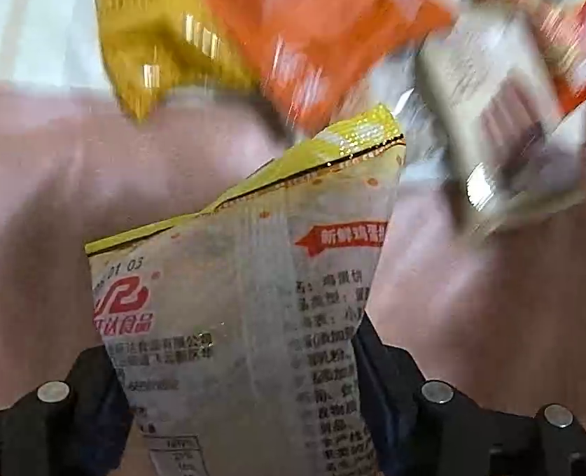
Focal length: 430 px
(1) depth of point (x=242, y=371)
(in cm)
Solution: 8.9 centimetres
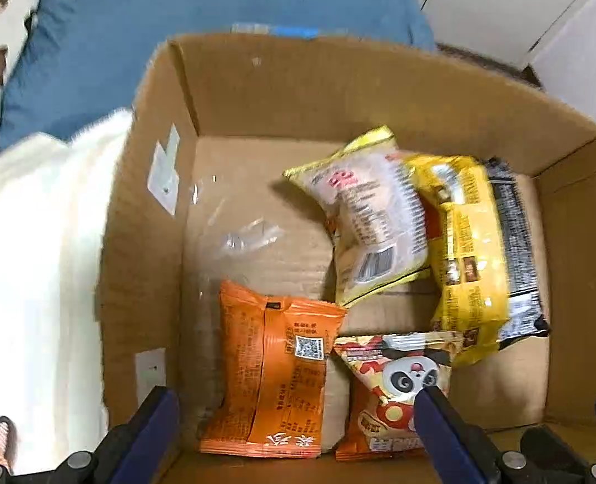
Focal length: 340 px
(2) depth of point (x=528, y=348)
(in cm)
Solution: 23.7 centimetres
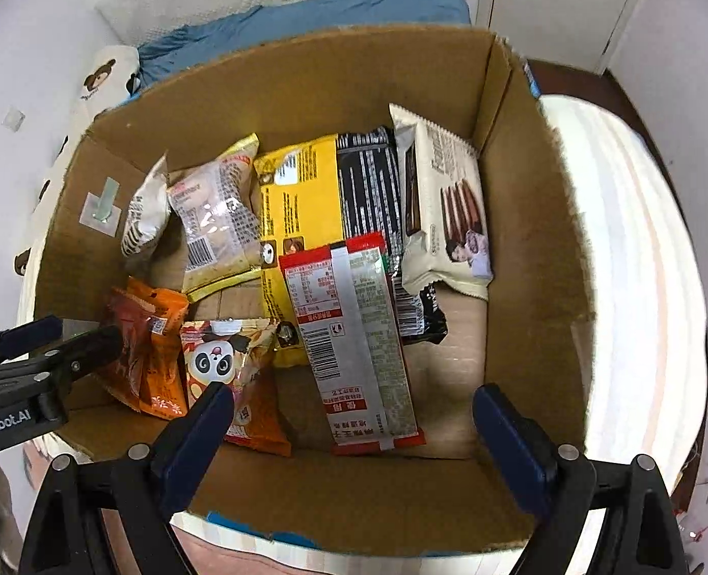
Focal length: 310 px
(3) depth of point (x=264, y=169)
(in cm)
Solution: 23.1 centimetres
